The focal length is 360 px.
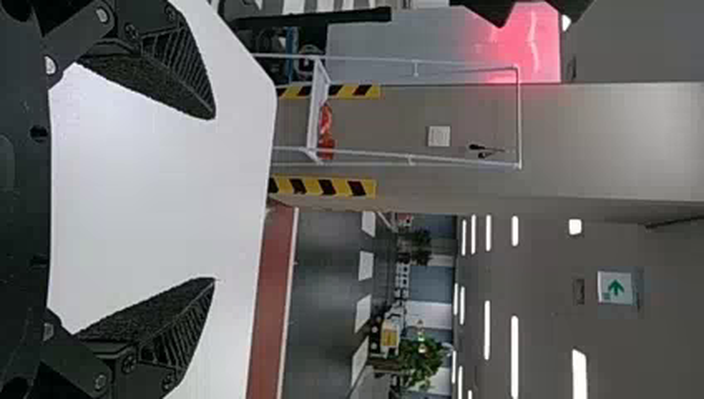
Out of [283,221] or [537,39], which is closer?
[537,39]

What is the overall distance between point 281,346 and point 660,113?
3.01 metres

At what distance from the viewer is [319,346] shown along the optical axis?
13.844ft

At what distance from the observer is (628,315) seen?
9.036ft

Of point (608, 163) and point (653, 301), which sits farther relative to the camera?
point (653, 301)

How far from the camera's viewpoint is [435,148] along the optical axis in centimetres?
214.2

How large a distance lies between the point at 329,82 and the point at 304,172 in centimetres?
58.6

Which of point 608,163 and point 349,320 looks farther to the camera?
point 349,320

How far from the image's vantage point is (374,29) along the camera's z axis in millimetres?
2426

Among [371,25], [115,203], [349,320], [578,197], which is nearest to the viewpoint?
[115,203]

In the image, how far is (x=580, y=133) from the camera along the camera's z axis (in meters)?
2.00

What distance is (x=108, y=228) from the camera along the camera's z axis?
33.1 centimetres

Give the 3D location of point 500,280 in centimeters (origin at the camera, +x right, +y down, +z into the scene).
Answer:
(293.8, 162.4, 709.2)

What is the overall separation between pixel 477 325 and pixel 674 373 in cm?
742.8

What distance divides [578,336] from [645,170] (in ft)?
7.83

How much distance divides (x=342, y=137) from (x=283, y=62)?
28.53 inches

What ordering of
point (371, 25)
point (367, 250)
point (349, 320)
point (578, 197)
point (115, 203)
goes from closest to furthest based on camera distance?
1. point (115, 203)
2. point (578, 197)
3. point (371, 25)
4. point (349, 320)
5. point (367, 250)

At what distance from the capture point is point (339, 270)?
16.885 ft

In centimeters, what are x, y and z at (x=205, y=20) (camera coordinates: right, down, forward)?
(-18.5, -22.3, 45.0)

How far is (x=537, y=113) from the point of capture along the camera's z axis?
2.06 metres

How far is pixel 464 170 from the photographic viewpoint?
208.3 cm

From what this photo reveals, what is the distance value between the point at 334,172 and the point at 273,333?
1422 millimetres

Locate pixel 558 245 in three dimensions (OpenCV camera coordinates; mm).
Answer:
(2440, 557, 4221)
